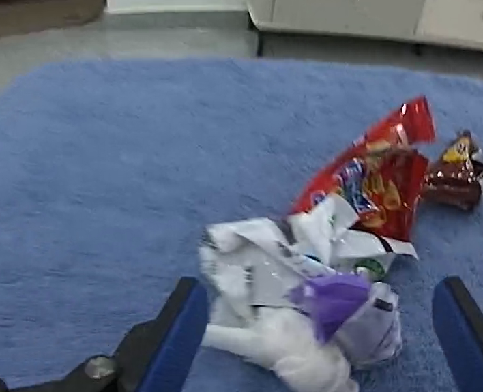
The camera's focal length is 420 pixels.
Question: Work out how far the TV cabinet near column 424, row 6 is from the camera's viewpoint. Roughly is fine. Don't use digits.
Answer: one hundred thirty-eight centimetres

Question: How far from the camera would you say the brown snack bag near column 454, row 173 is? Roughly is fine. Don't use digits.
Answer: twenty-six centimetres

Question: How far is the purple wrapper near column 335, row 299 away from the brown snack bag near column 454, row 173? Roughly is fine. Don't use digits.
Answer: sixteen centimetres

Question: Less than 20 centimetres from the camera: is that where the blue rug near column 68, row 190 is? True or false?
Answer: false

